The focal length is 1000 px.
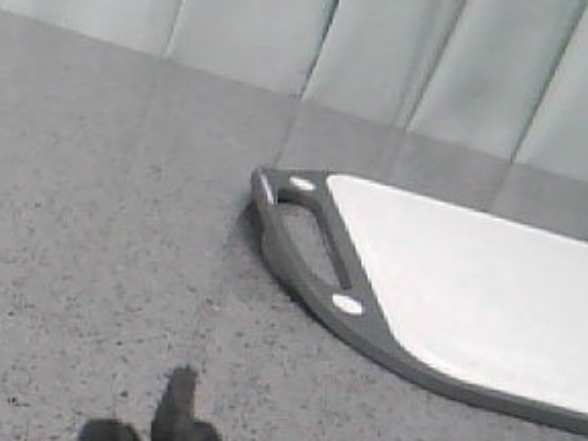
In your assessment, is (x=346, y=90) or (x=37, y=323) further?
(x=346, y=90)

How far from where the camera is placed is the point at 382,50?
0.813 m

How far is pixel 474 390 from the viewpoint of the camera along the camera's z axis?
41.9cm

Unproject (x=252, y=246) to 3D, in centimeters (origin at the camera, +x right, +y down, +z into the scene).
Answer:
(-2.1, 1.3, 49.8)

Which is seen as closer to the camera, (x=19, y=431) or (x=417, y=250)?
(x=19, y=431)

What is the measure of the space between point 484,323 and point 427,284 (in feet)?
0.122

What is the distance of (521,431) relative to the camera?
0.417 meters

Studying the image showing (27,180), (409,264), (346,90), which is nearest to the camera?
(27,180)

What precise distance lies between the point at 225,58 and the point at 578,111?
0.961 ft

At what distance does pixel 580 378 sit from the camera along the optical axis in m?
0.472

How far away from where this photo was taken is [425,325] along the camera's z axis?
465 mm

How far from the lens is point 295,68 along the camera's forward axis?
810 millimetres

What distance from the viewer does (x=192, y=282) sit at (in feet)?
1.427

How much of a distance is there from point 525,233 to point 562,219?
9.7cm

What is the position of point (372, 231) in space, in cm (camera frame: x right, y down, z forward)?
(4.3, 0.6, 56.6)

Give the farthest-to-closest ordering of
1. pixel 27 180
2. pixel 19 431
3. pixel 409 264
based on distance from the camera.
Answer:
pixel 409 264, pixel 27 180, pixel 19 431

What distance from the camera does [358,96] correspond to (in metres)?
0.827

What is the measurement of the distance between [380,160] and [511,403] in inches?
13.02

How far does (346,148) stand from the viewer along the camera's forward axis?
72.8 centimetres

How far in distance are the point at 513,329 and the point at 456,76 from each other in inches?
14.71

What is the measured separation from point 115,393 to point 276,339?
0.315ft

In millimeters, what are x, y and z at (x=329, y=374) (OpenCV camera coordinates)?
(14, 61, 402)

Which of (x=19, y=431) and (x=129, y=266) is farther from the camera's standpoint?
(x=129, y=266)
